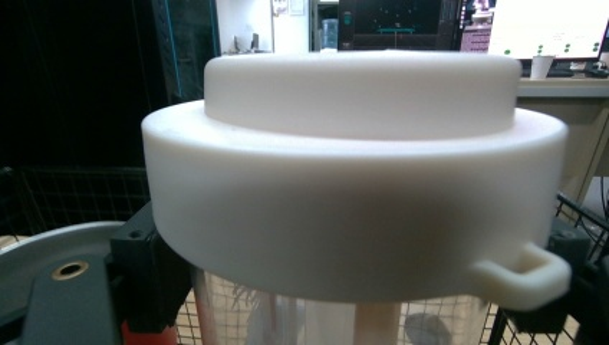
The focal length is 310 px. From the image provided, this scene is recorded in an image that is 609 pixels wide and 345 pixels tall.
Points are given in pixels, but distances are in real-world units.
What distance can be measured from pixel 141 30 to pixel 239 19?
10.686 ft

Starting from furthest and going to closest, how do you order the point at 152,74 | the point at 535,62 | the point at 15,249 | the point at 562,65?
the point at 562,65 > the point at 535,62 > the point at 152,74 > the point at 15,249

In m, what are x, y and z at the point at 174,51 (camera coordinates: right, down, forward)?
(-0.537, -0.503, 1.290)

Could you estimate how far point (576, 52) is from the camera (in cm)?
146.5

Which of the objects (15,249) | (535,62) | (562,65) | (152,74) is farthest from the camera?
(562,65)

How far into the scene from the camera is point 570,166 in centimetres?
139.6

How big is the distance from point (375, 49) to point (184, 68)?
0.98m

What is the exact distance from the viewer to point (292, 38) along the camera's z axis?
4330 millimetres

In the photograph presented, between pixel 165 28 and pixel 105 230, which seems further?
pixel 165 28

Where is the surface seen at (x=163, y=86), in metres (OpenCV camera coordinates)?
(-0.542, -0.328, 1.197)

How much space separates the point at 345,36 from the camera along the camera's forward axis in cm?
166.5

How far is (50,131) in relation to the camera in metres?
1.15

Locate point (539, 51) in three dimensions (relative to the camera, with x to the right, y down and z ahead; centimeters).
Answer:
(114.5, -58.9, 150.6)

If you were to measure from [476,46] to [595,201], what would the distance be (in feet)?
3.09

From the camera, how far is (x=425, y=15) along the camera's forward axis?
159.3 cm

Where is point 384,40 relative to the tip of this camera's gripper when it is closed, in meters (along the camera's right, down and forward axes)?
(0.417, -0.703, 1.539)

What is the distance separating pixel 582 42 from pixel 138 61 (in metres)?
1.93

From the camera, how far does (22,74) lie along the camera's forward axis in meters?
1.06

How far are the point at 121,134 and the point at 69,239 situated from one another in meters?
1.23

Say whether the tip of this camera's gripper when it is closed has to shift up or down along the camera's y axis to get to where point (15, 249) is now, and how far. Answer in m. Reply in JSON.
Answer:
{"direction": "down", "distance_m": 0.032}

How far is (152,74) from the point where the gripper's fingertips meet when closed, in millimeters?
1250

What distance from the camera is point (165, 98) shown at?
4.004 feet

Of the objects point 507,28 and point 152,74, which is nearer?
point 152,74

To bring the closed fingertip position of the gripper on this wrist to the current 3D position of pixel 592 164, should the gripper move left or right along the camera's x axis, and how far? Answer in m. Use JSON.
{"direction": "right", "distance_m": 1.264}

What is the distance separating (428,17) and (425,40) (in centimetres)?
11.0

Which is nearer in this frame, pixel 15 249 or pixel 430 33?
pixel 15 249

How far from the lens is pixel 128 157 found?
126.1 centimetres
